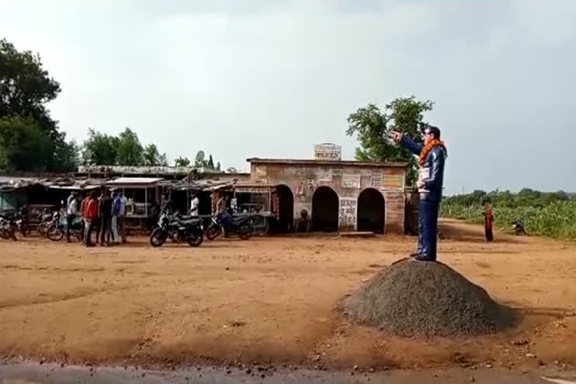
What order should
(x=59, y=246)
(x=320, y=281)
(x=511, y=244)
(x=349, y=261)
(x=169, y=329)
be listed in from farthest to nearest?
(x=511, y=244), (x=59, y=246), (x=349, y=261), (x=320, y=281), (x=169, y=329)

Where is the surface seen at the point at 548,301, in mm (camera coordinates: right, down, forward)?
(4232, 1785, 10506)

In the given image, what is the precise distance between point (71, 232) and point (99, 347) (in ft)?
50.4

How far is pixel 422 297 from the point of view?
28.9 ft

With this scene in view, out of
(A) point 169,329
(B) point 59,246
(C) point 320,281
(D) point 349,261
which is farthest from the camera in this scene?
(B) point 59,246

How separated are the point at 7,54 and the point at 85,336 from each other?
153ft

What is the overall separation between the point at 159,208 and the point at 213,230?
421 centimetres

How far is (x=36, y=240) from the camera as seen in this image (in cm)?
2252

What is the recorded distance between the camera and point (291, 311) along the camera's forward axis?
30.3 feet

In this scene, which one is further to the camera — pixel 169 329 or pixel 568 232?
pixel 568 232

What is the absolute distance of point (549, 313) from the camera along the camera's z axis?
31.6 ft

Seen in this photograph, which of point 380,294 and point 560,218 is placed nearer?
point 380,294

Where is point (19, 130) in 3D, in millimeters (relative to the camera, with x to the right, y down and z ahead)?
(-16538, -3758, 40069)

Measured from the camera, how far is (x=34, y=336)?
8.03 m

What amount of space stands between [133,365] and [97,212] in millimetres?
13344

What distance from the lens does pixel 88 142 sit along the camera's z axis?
48.7 metres

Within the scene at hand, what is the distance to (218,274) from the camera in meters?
13.2

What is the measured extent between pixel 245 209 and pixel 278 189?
3062mm

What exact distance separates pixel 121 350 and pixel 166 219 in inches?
517

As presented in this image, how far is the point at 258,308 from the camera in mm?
9378

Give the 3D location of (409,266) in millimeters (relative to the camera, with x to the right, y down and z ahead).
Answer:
(1757, 1072, 9365)

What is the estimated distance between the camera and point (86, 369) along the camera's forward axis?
7.02 meters

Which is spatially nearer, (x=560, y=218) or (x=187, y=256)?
(x=187, y=256)
